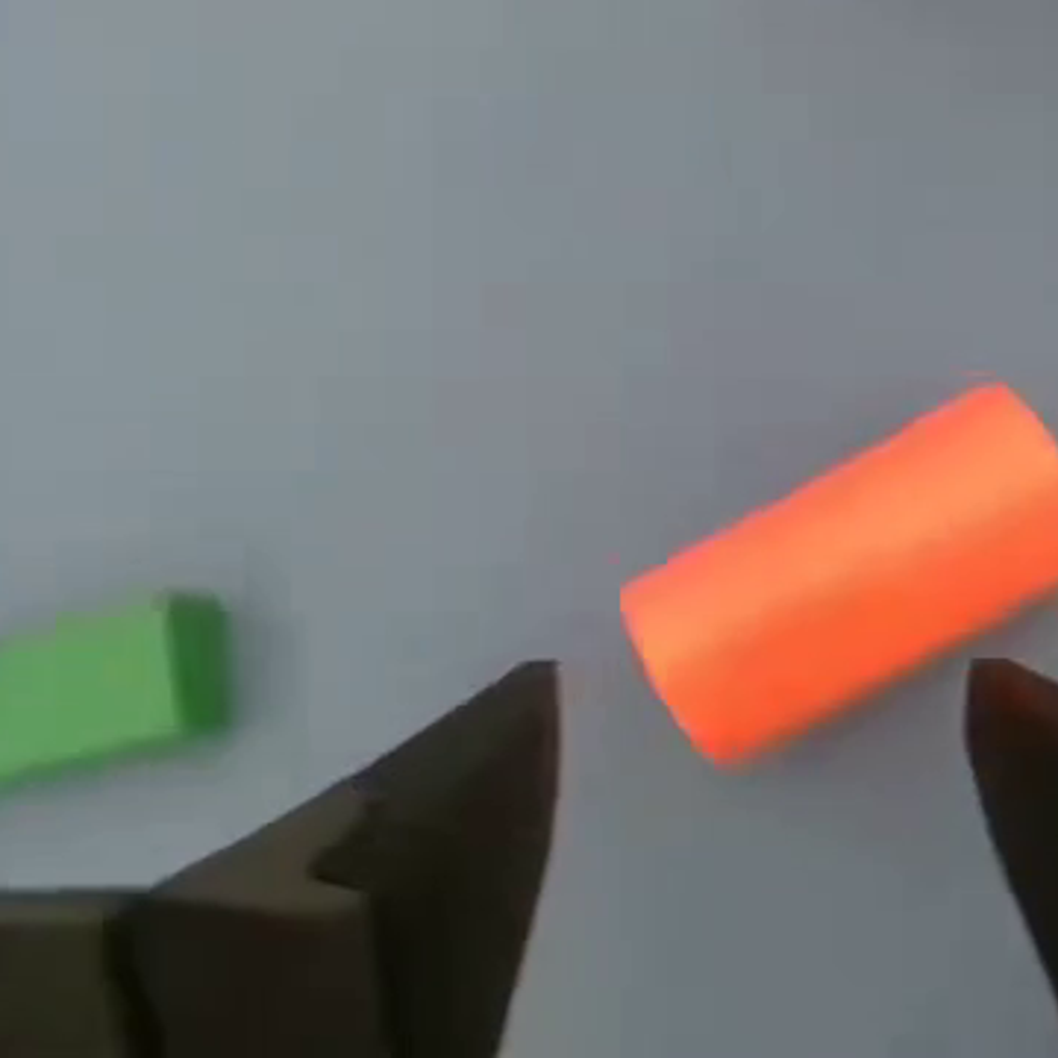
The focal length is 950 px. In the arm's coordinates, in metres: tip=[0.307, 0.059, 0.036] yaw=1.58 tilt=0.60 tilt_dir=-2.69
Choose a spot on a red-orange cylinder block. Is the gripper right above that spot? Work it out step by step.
Red-orange cylinder block: at (862, 574)
Spot straight below the gripper: (791, 697)
Offset right in the picture ≈ 0.010 m
Offset up in the picture ≈ 0.016 m
Picture right, in the arm's axes = (cos(yaw), sin(yaw)) = (cos(1.58), sin(1.58)) = (-0.009, 1.000)
Picture up, in the arm's axes = (-sin(yaw), cos(yaw)) = (-1.000, -0.009)
Move = offset right * picture right + offset up * picture up = 0.010 * (-0.009, 1.000) + 0.016 * (-1.000, -0.009) = (-0.016, 0.010) m
Target = tip + move = (0.307, 0.059) + (-0.016, 0.010) = (0.291, 0.069) m
Length of the move = sqrt((-0.016)^2 + 0.010^2) = 0.019 m
Lined up (within 0.02 m)? 0.019 < 0.02, so yes
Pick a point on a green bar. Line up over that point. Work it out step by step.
Green bar: at (16, 700)
Spot straight below the gripper: (791, 697)
Offset right in the picture ≈ -0.144 m
Offset up in the picture ≈ -0.002 m
Picture right, in the arm's axes = (cos(yaw), sin(yaw)) = (cos(1.58), sin(1.58)) = (-0.009, 1.000)
Picture up, in the arm's axes = (-sin(yaw), cos(yaw)) = (-1.000, -0.009)
Move = offset right * picture right + offset up * picture up = -0.144 * (-0.009, 1.000) + (-0.002) * (-1.000, -0.009) = (0.003, -0.144) m
Target = tip + move = (0.307, 0.059) + (0.003, -0.144) = (0.310, -0.085) m
Length of the move = sqrt(0.003^2 + (-0.144)^2) = 0.144 m
Lined up already (within 0.02 m)? 0.144 >= 0.02, so no
